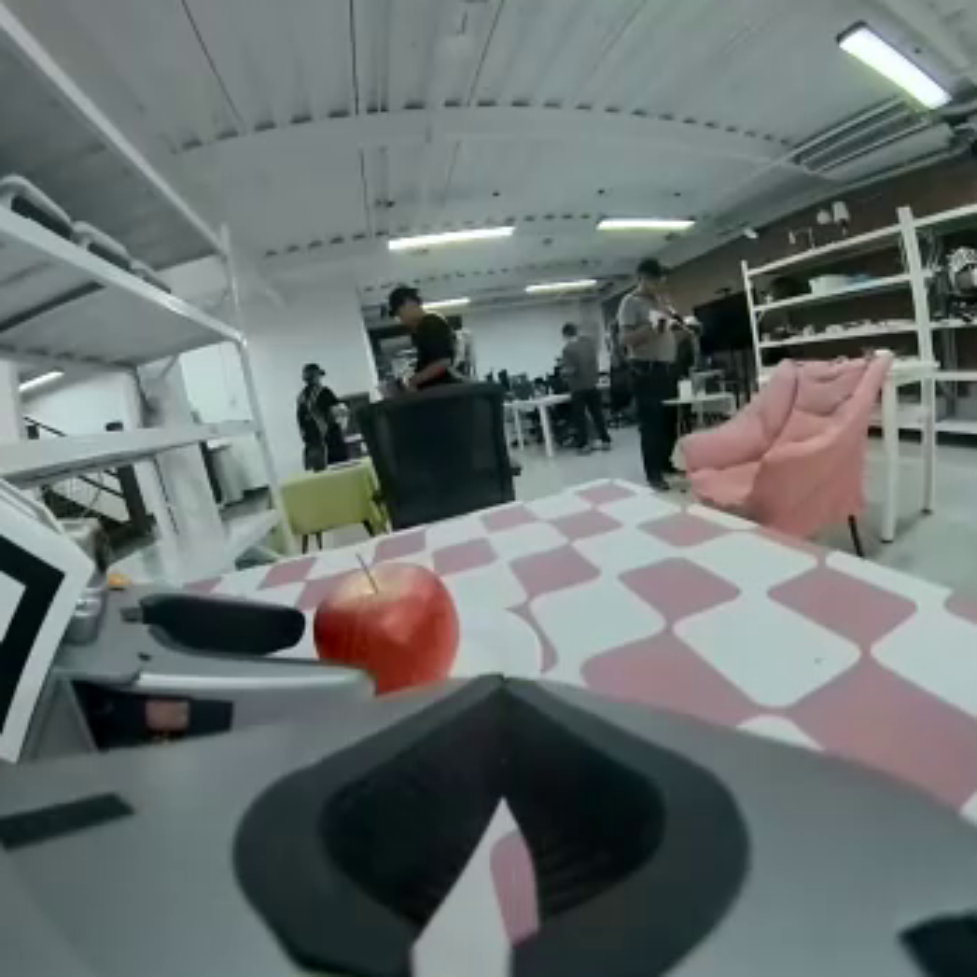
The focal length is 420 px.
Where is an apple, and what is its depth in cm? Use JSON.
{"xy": [382, 625], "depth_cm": 20.7}
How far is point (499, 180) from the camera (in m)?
3.45
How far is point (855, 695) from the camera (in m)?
0.16
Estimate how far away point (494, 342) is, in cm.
545.7
